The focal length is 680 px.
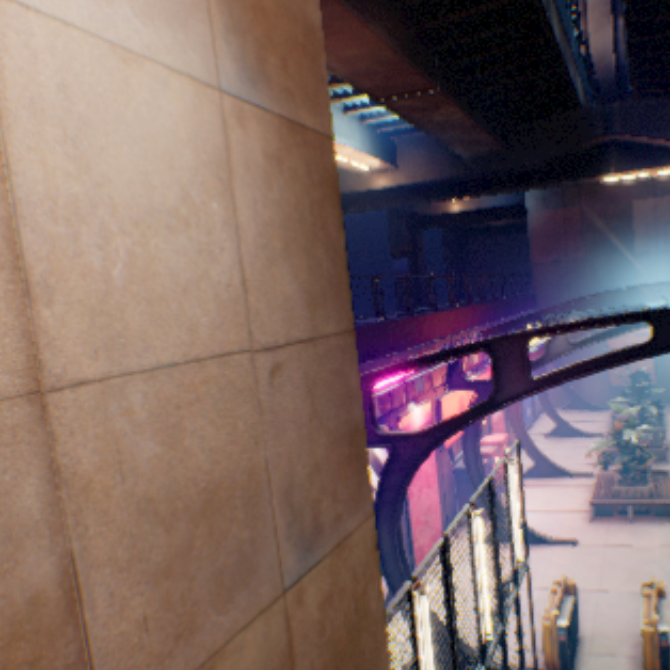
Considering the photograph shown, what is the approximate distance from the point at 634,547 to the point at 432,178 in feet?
67.1

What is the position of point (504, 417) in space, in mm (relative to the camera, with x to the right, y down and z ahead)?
(7911, 3816, 30379)

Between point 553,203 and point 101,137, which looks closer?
point 101,137

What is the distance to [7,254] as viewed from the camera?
279cm

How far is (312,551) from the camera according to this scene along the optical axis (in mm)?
4637

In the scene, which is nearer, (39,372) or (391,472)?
(39,372)

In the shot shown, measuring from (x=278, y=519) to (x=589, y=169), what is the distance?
101 ft

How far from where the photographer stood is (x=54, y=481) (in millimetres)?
2864

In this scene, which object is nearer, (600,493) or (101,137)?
(101,137)

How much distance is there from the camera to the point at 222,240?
403 centimetres

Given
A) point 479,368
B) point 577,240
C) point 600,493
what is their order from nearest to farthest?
point 600,493 < point 479,368 < point 577,240

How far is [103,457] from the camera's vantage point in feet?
10.2

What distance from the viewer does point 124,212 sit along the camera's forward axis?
3361mm

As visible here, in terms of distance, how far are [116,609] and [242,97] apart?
2921 millimetres

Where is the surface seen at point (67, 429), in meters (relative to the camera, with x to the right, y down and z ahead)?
(-1.04, 0.39, 2.94)

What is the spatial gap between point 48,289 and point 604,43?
156 feet

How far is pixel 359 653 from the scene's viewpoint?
5151mm

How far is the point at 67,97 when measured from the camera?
3127 millimetres

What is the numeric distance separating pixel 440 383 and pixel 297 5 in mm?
17410

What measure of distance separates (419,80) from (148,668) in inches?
762

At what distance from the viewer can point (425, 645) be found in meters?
6.92

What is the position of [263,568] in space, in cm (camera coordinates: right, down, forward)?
(-40, 140, 409)

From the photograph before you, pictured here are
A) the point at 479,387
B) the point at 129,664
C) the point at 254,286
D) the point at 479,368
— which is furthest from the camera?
the point at 479,368
